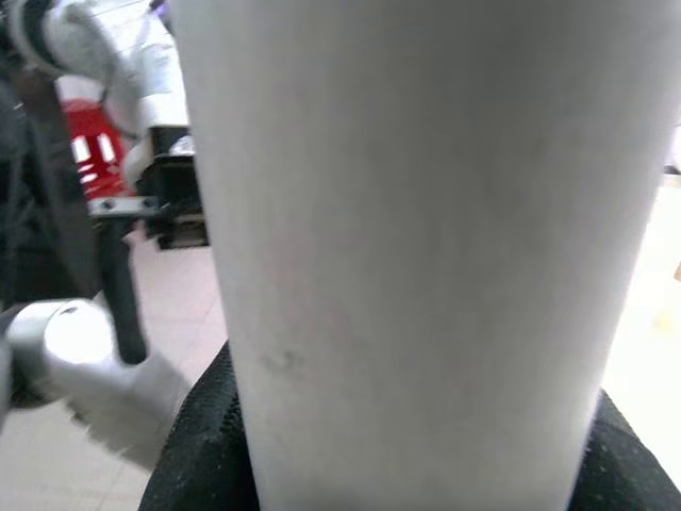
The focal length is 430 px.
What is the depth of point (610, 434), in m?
0.064
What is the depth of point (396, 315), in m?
0.046
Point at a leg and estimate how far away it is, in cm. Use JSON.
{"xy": [425, 214], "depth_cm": 4.2}
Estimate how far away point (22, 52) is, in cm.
31.0
